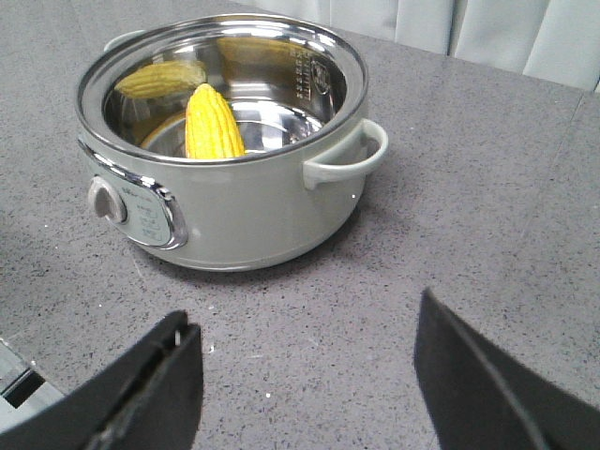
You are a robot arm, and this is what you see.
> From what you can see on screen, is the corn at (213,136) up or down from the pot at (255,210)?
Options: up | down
up
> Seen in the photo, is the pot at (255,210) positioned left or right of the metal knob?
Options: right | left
right
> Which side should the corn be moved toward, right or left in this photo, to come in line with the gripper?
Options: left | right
right
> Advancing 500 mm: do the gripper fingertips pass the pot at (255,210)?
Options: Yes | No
Yes
